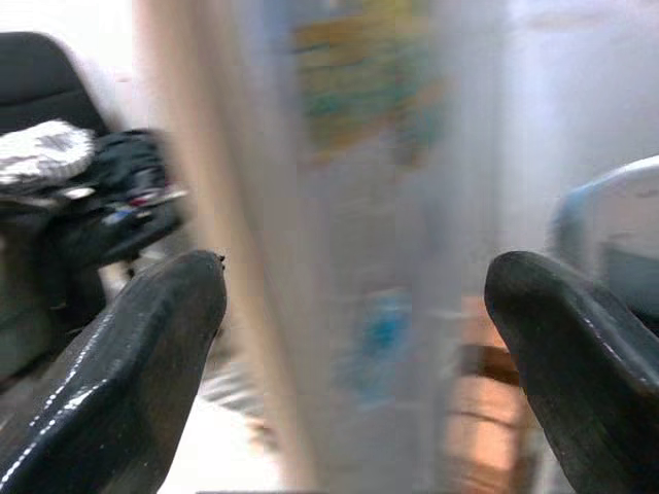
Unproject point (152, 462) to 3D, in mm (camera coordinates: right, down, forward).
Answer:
(-28, 34, 67)

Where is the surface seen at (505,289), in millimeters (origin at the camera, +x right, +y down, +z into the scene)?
(38, 9, 92)

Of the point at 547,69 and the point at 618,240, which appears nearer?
the point at 618,240

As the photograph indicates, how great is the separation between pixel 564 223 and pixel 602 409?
590mm

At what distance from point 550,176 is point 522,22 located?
0.317 metres

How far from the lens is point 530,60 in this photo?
2.780 feet

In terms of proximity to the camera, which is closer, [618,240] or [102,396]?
[102,396]

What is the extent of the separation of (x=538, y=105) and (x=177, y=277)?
95.2 cm

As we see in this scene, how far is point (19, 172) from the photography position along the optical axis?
107.3 cm

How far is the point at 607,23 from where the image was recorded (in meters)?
0.808

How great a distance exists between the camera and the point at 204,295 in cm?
8.6

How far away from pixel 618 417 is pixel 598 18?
39.52 inches

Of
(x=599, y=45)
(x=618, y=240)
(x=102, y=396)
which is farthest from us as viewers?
(x=599, y=45)

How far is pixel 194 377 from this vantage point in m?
0.082

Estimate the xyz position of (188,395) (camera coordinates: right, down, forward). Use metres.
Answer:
(-0.027, 0.029, 0.080)

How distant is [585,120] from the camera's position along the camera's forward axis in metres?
0.843

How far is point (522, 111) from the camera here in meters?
0.870

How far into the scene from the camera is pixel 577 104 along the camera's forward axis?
2.761ft

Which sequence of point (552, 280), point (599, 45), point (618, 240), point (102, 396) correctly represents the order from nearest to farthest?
point (102, 396) < point (552, 280) < point (618, 240) < point (599, 45)

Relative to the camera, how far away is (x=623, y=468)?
0.199ft

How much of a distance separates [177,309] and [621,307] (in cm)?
7.5

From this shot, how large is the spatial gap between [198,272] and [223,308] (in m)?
0.022

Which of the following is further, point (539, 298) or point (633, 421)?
point (539, 298)
